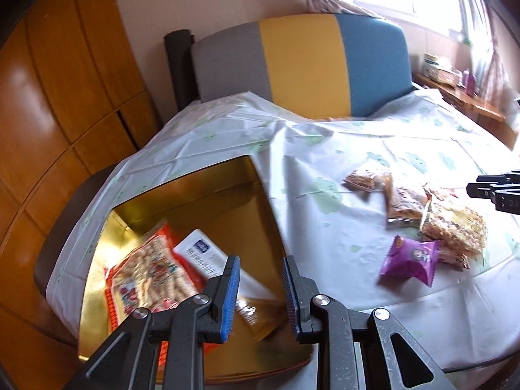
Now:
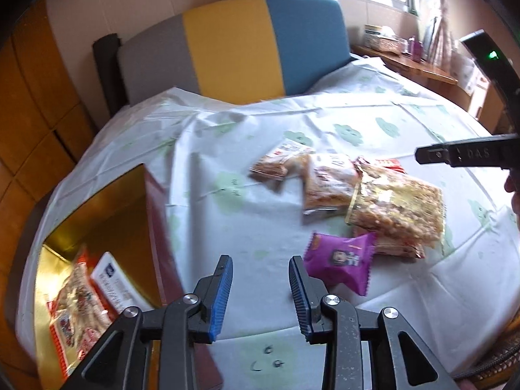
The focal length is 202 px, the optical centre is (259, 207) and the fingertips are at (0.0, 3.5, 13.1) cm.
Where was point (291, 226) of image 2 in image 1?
[378, 229]
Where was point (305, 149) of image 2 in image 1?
[386, 170]
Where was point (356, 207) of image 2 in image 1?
[427, 220]
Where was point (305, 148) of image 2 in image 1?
[386, 169]
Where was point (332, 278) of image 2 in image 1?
[411, 270]
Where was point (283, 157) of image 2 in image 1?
[372, 173]
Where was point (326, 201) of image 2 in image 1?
[404, 213]
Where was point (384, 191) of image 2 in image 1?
[447, 211]
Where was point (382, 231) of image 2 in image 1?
[443, 242]
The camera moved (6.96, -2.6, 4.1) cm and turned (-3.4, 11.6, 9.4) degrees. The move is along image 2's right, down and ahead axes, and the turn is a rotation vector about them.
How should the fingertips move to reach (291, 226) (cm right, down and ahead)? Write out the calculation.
In image 1: (378, 229)
Lens distortion: too large to triangulate
Depth ≈ 20.6 cm
Right of the camera = (x - centre x) * depth / focal length = (291 - 259) * 20.6 / 202 = 3.3 cm
Down from the camera = (y - centre y) * depth / focal length = (226 - 207) * 20.6 / 202 = 1.9 cm
Offset = (right, down, depth) - fingertips = (3.3, 1.9, 20.6) - (0.0, 3.5, 13.1) = (3.3, -1.6, 7.5) cm
Between the fingers? no
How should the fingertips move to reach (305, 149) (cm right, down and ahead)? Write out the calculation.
In image 1: (386, 170)
Lens distortion: too large to triangulate
Depth ≈ 26.4 cm
Right of the camera ≈ 6.3 cm
Down from the camera ≈ -8.0 cm
Offset = (right, down, depth) - fingertips = (6.3, -8.0, 26.4) - (0.0, 3.5, 13.1) = (6.3, -11.5, 13.3) cm
Between the fingers? no
